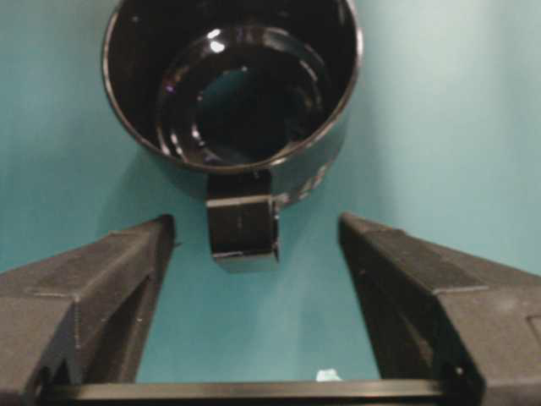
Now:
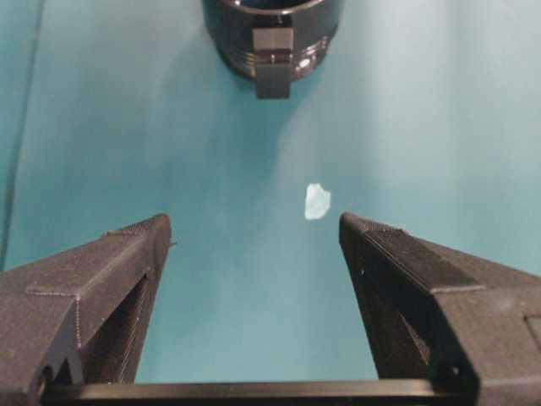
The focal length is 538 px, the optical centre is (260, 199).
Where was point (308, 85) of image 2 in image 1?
[307, 209]
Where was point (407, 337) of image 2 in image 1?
on the gripper
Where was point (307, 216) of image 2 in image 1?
out of view
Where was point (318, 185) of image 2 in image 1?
[332, 366]
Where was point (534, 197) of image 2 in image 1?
out of view
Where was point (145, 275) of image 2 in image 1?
on the gripper
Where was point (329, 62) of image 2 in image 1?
[333, 170]
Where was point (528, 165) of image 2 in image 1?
out of view
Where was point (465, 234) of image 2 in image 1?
out of view
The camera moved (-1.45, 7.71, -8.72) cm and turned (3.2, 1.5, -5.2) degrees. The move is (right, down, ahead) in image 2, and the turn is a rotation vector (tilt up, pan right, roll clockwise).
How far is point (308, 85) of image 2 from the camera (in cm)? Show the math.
Same point in image 1: (307, 209)
Lens distortion: small
Corrected for the turn = (307, 209) rotated by (-3.2, -1.5, 5.2) degrees = (291, 243)
Shift in y = 243 − 85 = 158 px
Pixels from centre = 243 − 199 = 44 px
Depth = (focal length × move down − pixels from centre × move ahead) / shift = (538 × 7.71 − 44 × (-8.72)) / 158 = (4147.98 − (-383.68)) / 158 = 4531.66 / 158 = 28.7 cm
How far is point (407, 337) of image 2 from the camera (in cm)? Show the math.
Same point in image 1: it moves with the camera, so can't triangulate
Depth ≈ 12.0 cm
